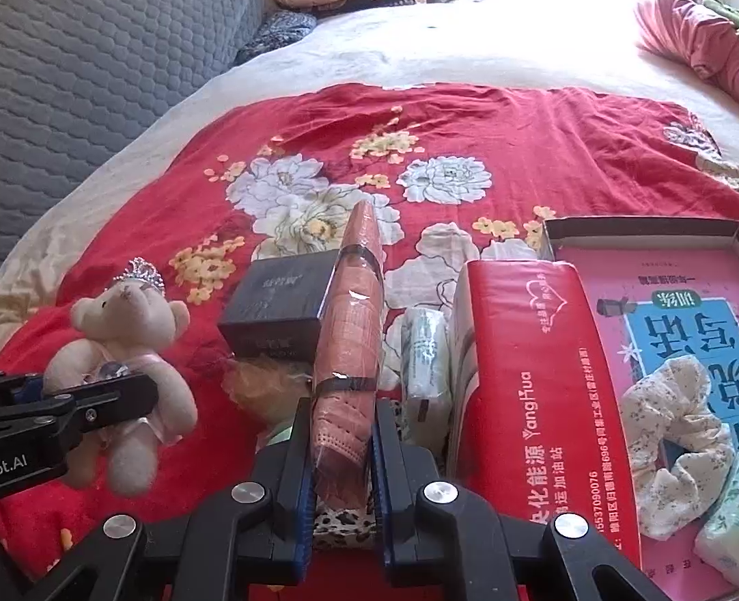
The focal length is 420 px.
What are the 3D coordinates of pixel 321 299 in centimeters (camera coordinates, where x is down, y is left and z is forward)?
(-0.1, 3.0, 26.0)

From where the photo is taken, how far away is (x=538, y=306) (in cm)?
19.9

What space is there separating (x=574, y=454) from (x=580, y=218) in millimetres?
235

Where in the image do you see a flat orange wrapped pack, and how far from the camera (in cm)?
(350, 340), 11.2 cm

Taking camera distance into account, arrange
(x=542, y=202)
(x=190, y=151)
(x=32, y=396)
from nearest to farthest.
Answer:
(x=32, y=396) < (x=542, y=202) < (x=190, y=151)

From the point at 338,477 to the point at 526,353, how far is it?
0.118 metres

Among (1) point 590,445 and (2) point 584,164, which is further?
(2) point 584,164

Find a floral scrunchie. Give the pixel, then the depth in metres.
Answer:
[678,435], 0.190 metres

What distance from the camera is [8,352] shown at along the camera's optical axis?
324 millimetres

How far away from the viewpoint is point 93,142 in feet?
2.344

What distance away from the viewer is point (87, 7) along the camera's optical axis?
25.26 inches

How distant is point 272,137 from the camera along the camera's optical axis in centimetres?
60.0

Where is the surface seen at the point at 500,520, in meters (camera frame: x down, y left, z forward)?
(0.044, -0.027, 0.074)

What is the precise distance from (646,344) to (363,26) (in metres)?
1.410

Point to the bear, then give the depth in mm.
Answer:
[118,360], 170 mm

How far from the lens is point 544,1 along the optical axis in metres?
2.085

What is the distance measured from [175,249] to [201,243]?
0.032 meters

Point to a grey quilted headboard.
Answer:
(16, 59)

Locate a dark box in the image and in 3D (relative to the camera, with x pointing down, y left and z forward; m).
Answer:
(282,305), at (0.003, 0.055, 0.264)

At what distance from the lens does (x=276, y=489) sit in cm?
8.1

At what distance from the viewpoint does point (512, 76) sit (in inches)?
26.54

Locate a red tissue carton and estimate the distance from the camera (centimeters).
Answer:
(535, 381), 17.1 centimeters

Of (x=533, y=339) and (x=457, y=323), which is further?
(x=457, y=323)
